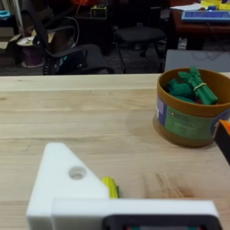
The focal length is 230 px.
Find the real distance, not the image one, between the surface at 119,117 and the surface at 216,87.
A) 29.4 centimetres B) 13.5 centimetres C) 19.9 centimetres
C
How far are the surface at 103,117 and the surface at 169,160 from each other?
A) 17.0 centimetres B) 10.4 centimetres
A
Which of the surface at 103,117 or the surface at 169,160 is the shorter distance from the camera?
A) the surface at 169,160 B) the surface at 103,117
A
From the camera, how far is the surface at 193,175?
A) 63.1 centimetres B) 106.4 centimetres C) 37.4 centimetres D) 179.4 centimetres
C
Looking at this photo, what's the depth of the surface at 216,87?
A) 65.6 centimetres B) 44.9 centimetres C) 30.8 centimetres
B
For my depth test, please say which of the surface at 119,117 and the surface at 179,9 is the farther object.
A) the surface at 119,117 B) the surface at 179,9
B
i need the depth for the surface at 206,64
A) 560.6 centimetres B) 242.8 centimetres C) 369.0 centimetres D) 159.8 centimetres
D
